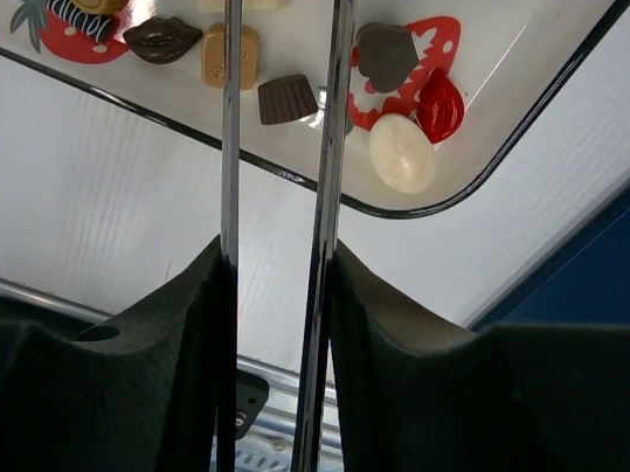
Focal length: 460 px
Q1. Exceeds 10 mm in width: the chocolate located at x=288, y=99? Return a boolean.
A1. true

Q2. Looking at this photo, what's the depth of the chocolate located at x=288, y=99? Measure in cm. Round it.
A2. about 20 cm

